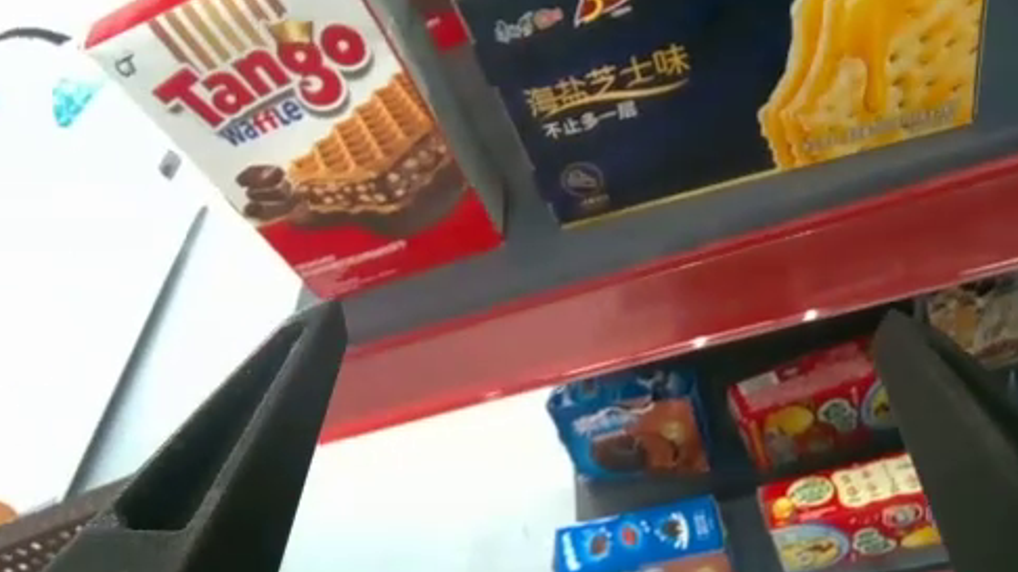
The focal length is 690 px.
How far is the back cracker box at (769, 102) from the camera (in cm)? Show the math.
True size: about 16.2 cm
Edge pixels: (503, 102), (972, 102)
Size in the image = 972 - 503 = 469 px
Distance = focal length * true size / size in the image = 690 * 16.2 / 469 = 23.8 cm
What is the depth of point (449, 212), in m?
0.282
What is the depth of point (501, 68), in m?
0.232
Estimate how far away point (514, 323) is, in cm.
27.5
